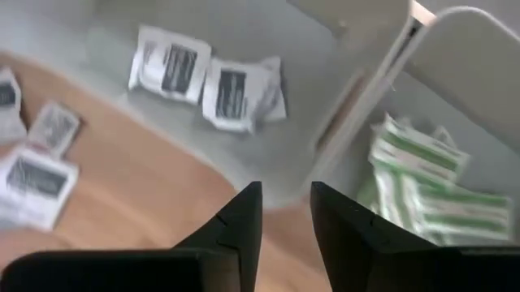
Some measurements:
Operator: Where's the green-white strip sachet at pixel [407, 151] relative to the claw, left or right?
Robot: Right, I think.
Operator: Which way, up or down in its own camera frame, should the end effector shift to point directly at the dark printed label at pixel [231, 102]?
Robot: The gripper should go up.
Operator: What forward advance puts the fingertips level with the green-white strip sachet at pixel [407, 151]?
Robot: 8.0 cm ahead.
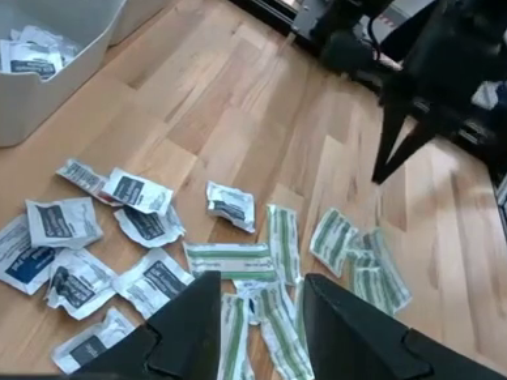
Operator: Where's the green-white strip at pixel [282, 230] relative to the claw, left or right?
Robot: Right, I think.
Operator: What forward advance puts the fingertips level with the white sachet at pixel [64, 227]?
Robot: 19.9 cm ahead.
